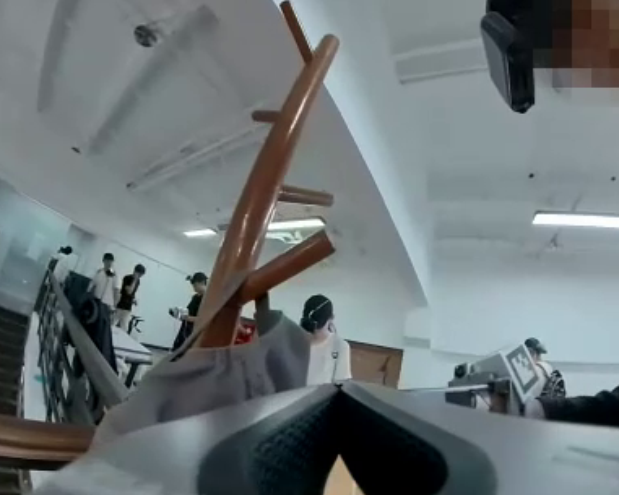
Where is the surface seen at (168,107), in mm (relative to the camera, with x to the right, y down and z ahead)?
(-1816, -1777, 2729)

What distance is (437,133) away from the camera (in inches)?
85.75

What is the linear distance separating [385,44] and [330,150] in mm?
1229

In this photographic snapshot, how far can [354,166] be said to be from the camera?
120.6 centimetres

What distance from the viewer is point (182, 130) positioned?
3067 mm

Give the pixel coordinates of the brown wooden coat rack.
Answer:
(270, 176)

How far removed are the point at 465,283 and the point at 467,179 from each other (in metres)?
1.69

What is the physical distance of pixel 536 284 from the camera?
2.80m

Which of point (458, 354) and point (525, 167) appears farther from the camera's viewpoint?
point (458, 354)

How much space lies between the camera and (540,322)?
2583mm

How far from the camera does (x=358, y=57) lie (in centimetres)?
118.4

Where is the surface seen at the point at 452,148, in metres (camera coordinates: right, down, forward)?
(1.488, -1.064, 2.265)

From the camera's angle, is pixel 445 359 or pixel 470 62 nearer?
pixel 470 62

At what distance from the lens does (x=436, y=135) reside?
86.63 inches

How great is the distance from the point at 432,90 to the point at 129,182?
565.6cm

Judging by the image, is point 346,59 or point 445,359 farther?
point 445,359

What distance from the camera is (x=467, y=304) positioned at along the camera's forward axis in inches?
127.47

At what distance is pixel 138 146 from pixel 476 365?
190.91 inches
